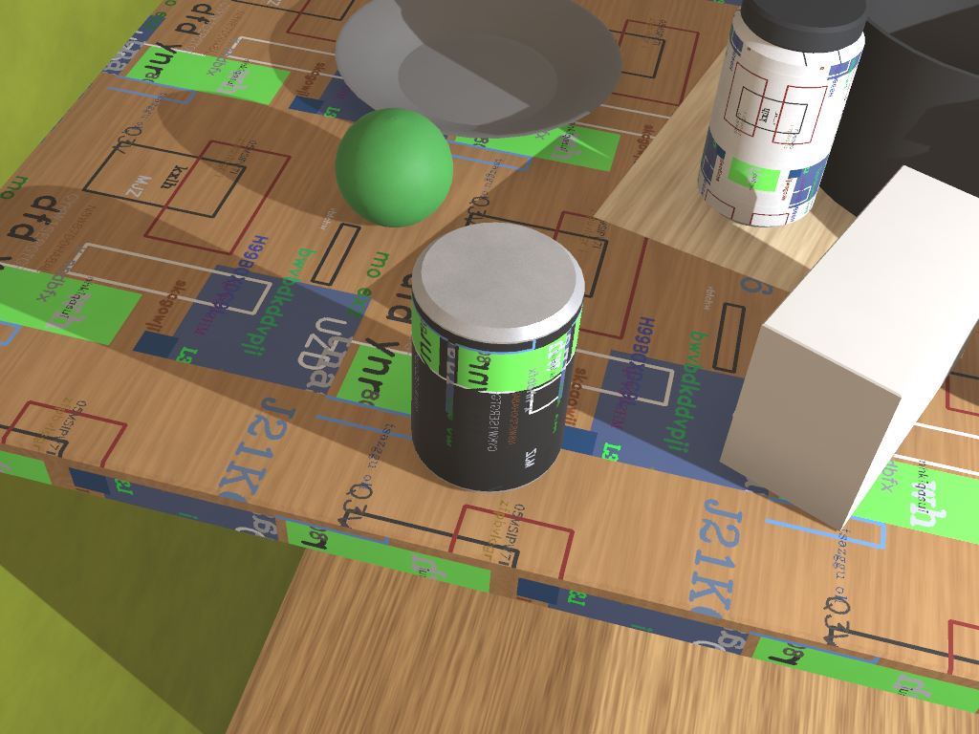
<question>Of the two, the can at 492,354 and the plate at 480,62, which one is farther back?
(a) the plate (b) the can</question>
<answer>a</answer>
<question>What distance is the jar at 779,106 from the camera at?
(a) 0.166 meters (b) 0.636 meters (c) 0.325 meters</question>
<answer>b</answer>
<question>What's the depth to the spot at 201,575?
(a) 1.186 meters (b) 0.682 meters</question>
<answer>a</answer>
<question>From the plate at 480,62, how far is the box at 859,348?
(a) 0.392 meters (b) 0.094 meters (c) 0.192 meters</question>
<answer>a</answer>
